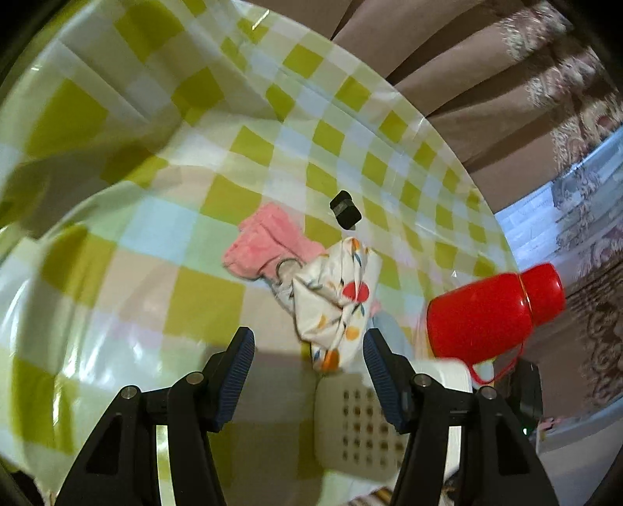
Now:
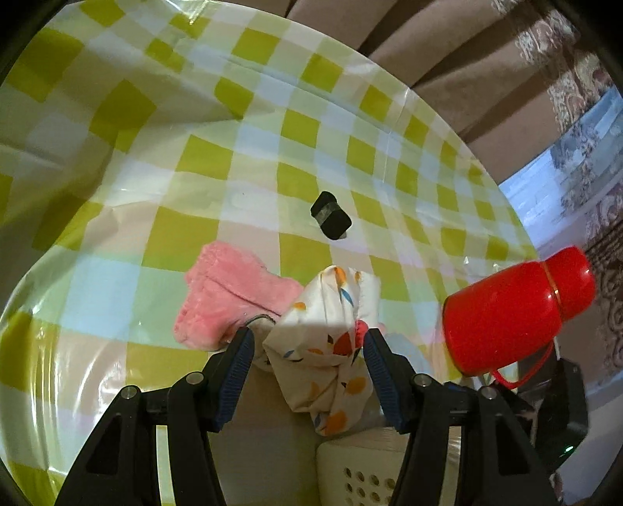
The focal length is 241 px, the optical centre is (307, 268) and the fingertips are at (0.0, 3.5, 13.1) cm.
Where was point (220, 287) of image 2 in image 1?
[268, 233]
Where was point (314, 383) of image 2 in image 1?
[323, 315]
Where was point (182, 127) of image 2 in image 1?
[237, 117]
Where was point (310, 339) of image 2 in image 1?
[330, 277]
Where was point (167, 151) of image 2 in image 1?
[223, 134]
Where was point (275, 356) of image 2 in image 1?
[300, 285]
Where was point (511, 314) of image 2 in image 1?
[486, 312]
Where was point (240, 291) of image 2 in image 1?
[282, 239]
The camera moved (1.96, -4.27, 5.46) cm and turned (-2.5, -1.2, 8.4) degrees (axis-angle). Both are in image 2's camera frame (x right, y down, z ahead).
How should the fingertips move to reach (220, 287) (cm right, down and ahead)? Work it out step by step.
In image 1: (268, 233)
Lens distortion: small
Without the rotation = (268, 233) rotated by (2.5, 1.2, -8.4) degrees = (267, 228)
Disparity in y = 228 - 287 = -59 px
Pixels from centre = 228 - 268 = -40 px
Depth = (focal length * move down - pixels from centre * move ahead) / disparity = (241 * (-4.27) - (-40) * 5.46) / (-59) = (-1029.07 - (-218.4)) / (-59) = -810.67 / (-59) = 13.7 cm
Right of the camera ≈ -5.2 cm
Down from the camera ≈ 1.1 cm
From the fingertips = (right, down, depth) - fingertips = (-5.2, 1.1, 13.7) - (0.0, 3.5, 13.1) = (-5.2, -2.4, 0.6) cm
Is that point where the fingertips would close? no
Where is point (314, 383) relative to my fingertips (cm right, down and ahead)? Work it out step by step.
In image 1: (323, 315)
Lens distortion: too large to triangulate
Estimated depth ≈ 13.2 cm
Right of the camera ≈ 0.4 cm
Down from the camera ≈ 6.8 cm
From the fingertips = (right, down, depth) - fingertips = (0.4, 6.8, 13.2) - (0.0, 3.5, 13.1) = (0.4, 3.3, 0.1) cm
Is that point where the fingertips would close? no
